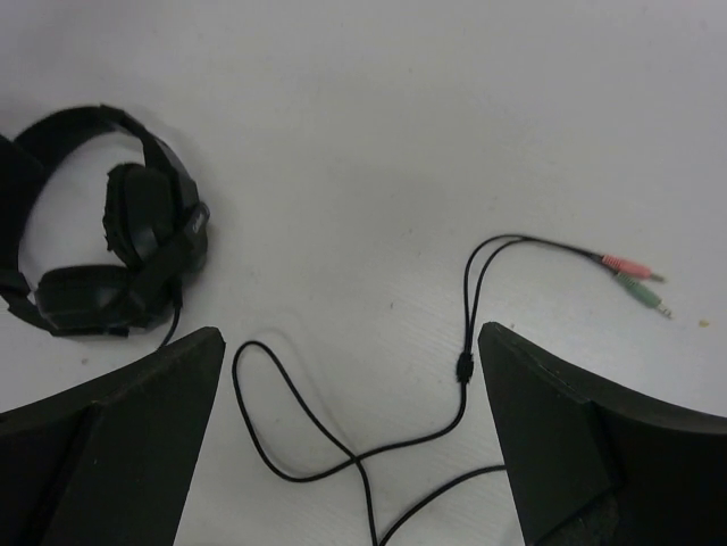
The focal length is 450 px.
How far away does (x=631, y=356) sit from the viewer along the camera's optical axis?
0.303m

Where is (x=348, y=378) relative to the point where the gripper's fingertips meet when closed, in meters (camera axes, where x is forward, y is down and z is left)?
(0.172, 0.053, 0.007)

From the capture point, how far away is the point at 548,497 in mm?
95

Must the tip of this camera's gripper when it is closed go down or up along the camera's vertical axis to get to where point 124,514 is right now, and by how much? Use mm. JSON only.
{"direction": "down", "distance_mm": 29}

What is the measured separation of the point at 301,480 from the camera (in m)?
0.309

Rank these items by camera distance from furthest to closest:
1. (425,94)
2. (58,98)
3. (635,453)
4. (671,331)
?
(58,98), (425,94), (671,331), (635,453)

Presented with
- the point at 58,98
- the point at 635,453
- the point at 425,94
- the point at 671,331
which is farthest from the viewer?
the point at 58,98

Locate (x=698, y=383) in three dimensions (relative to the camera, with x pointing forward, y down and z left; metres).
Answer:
(0.295, 0.071, -0.221)

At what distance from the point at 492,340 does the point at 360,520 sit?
223 mm

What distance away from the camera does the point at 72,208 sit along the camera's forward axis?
37.6cm

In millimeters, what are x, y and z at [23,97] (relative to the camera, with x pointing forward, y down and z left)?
(407, -164, 314)

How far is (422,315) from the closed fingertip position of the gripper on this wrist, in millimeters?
182

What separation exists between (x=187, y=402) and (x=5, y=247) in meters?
0.347

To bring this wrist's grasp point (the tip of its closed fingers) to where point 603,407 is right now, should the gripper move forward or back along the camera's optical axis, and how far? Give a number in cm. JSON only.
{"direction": "back", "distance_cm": 7.2}

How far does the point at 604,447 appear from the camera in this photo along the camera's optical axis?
0.235ft

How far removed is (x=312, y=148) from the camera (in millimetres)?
365

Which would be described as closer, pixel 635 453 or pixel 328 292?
pixel 635 453

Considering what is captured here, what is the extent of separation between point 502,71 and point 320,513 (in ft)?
1.188

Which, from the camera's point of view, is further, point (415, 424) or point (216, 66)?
point (216, 66)

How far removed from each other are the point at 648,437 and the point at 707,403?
30.3 centimetres

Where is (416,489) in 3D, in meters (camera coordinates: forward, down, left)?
(0.299, 0.143, -0.034)

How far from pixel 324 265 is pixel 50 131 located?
10.16 inches

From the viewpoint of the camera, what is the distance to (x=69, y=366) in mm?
346

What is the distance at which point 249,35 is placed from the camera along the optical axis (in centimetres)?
39.6

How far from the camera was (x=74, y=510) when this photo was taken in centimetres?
7.4

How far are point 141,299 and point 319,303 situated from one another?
125 millimetres

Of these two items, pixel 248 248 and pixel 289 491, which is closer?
pixel 289 491
